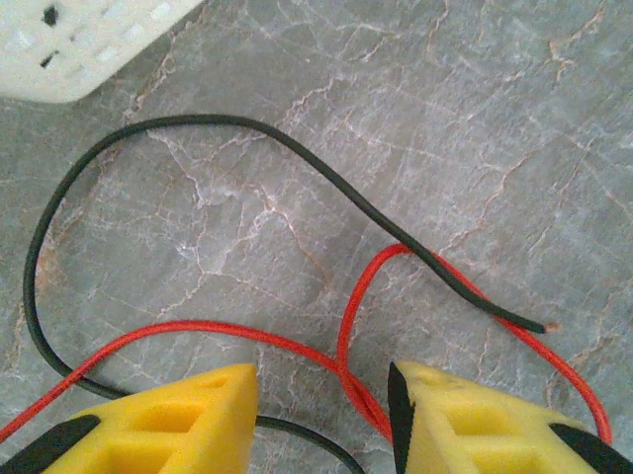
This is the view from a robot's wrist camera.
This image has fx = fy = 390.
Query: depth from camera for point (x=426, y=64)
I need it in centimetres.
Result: 13.3cm
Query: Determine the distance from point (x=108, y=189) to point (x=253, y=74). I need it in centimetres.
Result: 6.6cm
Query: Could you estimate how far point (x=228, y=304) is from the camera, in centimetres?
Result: 13.2cm
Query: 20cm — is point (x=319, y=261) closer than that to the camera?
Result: yes
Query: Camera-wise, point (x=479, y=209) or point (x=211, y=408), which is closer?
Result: point (x=211, y=408)
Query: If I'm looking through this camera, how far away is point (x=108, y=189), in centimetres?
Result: 13.7cm
